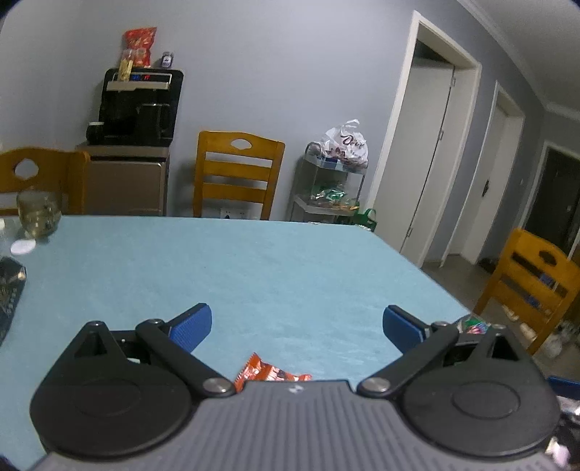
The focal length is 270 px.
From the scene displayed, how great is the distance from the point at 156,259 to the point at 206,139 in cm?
93.1

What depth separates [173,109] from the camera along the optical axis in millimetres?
1113

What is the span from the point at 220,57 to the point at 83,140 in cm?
84.9

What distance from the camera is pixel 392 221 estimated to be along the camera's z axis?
8.744 ft

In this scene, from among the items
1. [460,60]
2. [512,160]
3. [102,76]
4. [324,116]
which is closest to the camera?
[102,76]

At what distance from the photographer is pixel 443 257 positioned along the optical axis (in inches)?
102.81

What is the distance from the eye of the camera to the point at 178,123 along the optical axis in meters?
1.21

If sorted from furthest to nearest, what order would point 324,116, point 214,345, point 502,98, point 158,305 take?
point 502,98 → point 324,116 → point 158,305 → point 214,345

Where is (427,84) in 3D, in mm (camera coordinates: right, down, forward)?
(1322, -1561, 2085)

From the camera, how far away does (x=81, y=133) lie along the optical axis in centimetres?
100.2

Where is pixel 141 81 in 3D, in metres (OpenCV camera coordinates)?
(-0.698, -0.738, 0.926)

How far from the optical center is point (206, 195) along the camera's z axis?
128.3cm

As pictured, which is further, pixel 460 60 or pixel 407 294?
pixel 460 60

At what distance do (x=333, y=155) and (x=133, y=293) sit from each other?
1.25 m

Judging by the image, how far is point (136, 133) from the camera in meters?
1.01

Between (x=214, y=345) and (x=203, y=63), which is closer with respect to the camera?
(x=214, y=345)

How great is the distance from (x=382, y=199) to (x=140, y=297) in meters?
2.67

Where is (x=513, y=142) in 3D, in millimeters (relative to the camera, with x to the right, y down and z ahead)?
(2746, -1252, 2354)

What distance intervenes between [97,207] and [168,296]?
2.887 ft

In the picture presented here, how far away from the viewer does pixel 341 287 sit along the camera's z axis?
1.562ft

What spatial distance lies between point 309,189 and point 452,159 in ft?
5.01

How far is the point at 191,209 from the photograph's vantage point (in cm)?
146.9

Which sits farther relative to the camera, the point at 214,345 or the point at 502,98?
the point at 502,98
